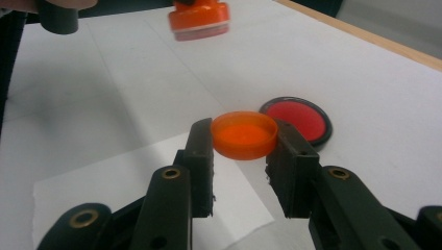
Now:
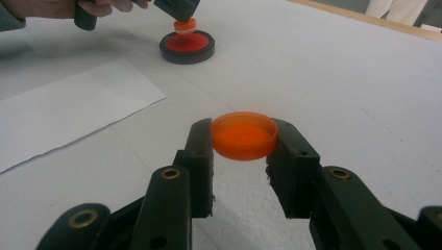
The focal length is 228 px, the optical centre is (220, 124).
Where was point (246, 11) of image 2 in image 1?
[357, 70]
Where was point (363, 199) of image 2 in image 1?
on the gripper
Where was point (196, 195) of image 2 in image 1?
on the gripper
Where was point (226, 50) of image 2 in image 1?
[344, 137]
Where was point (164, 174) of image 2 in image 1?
on the gripper
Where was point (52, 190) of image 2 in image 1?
out of view
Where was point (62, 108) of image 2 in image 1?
hidden
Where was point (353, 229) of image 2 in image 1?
on the gripper
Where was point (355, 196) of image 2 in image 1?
on the gripper
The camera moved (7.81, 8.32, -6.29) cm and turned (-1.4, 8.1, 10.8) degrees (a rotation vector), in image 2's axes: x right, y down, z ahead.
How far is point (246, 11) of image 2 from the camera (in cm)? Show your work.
In image 1: (357, 70)
Lens distortion: small
With the camera's turn undone = (357, 70) rotated by (1.4, -8.1, -10.8) degrees = (305, 48)
Disparity in x = 305 - 246 = 59 px
Pixels from centre = 305 - 220 = 85 px
Depth = (focal length * move right - pixels from centre * move ahead) / disparity = (228 * 7.81 - 85 * (-6.29)) / 59 = (1780.68 - (-534.65)) / 59 = 2315.33 / 59 = 39.2 cm
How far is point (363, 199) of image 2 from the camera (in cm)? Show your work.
In image 1: it moves with the camera, so can't triangulate
Depth by eye ≈ 5.8 cm
